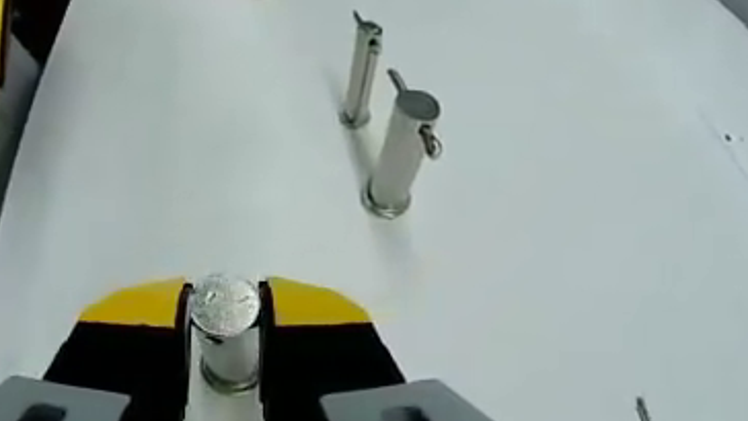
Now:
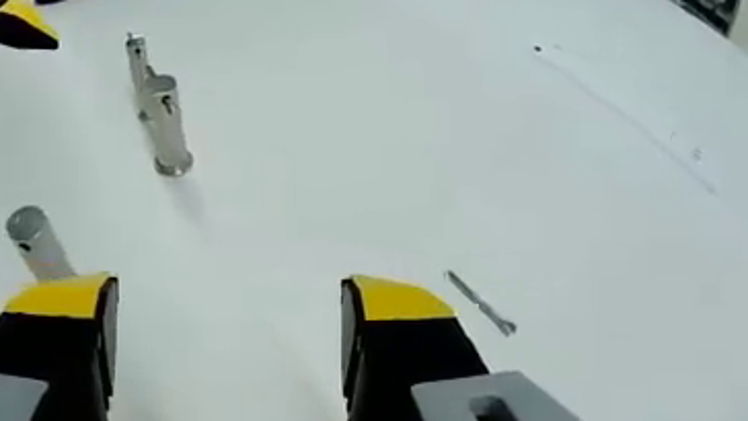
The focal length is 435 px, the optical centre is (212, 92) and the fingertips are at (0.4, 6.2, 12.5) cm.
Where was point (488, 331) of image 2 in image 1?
out of view
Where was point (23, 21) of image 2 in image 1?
out of view
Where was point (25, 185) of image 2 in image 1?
[166, 170]
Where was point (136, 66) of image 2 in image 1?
[365, 61]
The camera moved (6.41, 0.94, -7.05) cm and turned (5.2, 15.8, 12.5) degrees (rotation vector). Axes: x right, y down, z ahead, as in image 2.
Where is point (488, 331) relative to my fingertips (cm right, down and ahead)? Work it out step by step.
In image 1: out of view, so can't triangulate
Depth ≈ 16.0 cm
Right of the camera ≈ 13.8 cm
Down from the camera ≈ 12.0 cm
From the fingertips = (right, down, depth) - fingertips = (13.8, 12.0, 16.0) - (0.4, 6.2, 12.5) = (13.4, 5.8, 3.5) cm
Between the fingers? no
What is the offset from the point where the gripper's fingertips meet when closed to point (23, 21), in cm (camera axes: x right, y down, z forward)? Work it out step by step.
In image 1: out of view, so can't triangulate
Depth ≈ 24.9 cm
Right of the camera ≈ -11.7 cm
Down from the camera ≈ -4.4 cm
From the fingertips = (right, down, depth) - fingertips = (-11.7, -4.4, 24.9) - (0.4, 6.2, 12.5) = (-12.1, -10.6, 12.4) cm
Between the fingers? no
